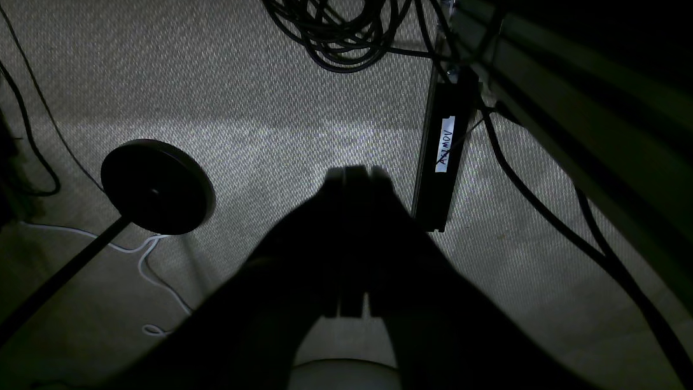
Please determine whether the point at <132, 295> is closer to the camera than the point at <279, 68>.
No.
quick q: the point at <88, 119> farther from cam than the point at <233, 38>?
Yes.
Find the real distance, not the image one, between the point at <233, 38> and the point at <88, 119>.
18.3cm.
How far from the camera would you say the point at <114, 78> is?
33.6cm.
